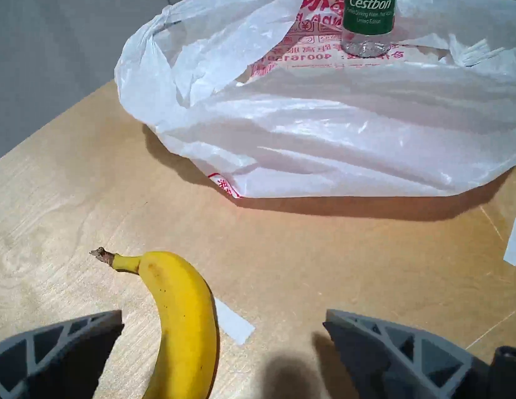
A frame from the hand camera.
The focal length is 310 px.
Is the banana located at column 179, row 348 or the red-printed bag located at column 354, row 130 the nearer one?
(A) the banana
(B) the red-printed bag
A

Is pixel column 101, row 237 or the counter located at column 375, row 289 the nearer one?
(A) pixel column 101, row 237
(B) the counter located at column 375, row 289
B

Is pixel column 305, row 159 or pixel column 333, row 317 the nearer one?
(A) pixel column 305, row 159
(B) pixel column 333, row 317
B

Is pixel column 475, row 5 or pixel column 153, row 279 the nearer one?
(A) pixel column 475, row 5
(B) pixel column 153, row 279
B

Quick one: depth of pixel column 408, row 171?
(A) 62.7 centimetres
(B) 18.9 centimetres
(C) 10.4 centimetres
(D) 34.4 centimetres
B

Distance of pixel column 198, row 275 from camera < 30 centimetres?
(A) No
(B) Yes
B

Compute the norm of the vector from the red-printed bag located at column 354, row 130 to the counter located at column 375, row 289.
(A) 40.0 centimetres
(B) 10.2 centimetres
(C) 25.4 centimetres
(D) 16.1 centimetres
B

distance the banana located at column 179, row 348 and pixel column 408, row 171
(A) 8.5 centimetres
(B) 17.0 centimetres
B

